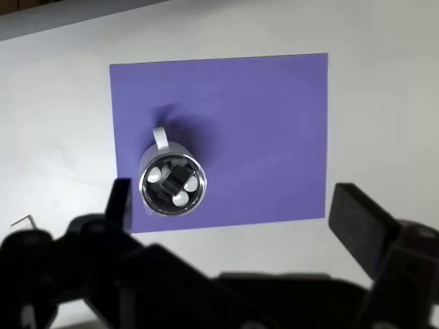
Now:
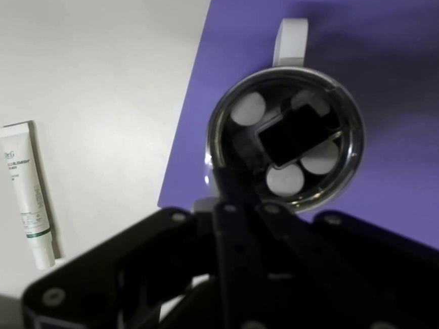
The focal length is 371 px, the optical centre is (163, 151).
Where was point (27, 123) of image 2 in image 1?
[26, 216]
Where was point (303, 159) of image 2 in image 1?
[184, 186]
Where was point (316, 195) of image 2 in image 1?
[193, 203]
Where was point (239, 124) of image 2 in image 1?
[151, 182]
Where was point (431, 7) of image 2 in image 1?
[216, 93]
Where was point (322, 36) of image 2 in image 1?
[174, 119]
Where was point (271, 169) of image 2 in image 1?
[173, 196]
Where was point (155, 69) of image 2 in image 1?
[95, 160]
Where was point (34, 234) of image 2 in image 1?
hidden
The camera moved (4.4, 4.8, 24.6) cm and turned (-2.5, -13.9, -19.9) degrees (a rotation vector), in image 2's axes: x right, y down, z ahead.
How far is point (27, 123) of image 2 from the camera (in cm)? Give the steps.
Match in image 1: (26, 216)
Lens distortion: small
With the camera's turn undone = (26, 216) rotated by (2.5, 13.9, 19.9) degrees = (110, 164)
Parallax in x = 110 - 27 = 83 px
Pixels from centre = 110 - 163 = -53 px
Depth = (focal length · move right - pixels from centre · move ahead) / parallax = (371 · 4.4 - (-53) · 24.6) / 83 = (1632.4 - (-1303.8)) / 83 = 2936.2 / 83 = 35.4 cm
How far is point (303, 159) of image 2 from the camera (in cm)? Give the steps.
Match in image 1: (184, 186)
Lens distortion: small
With the camera's turn undone = (184, 186) rotated by (2.5, 13.9, 19.9) degrees = (264, 192)
Parallax in x = 264 - 303 = -39 px
Pixels from centre = 264 - 163 = 101 px
Depth = (focal length · move right - pixels from centre · move ahead) / parallax = (371 · 4.4 - 101 · 24.6) / (-39) = (1632.4 - 2484.6) / (-39) = -852.2 / (-39) = 21.9 cm
